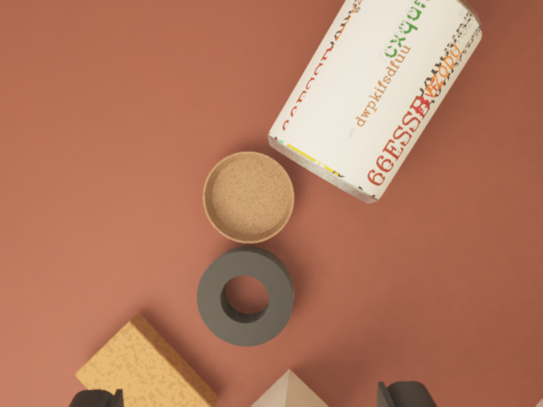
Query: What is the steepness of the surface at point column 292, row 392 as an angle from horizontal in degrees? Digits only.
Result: 90
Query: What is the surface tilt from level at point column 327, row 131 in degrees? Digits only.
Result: 13
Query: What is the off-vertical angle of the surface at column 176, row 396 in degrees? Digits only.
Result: 90
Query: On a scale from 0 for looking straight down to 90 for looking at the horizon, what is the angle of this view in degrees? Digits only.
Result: 8
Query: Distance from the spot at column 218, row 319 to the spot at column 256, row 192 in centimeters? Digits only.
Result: 8.7
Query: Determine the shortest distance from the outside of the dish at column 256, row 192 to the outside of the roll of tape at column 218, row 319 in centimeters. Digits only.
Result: 0.4
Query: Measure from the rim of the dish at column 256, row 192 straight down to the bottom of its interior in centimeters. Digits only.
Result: 1.0
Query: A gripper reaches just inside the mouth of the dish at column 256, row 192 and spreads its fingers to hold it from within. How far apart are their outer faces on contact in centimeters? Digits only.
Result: 5.7
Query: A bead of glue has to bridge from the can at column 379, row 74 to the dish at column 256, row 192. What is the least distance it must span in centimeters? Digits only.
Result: 0.8
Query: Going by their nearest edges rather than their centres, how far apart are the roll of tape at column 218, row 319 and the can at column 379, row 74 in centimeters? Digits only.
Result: 6.3
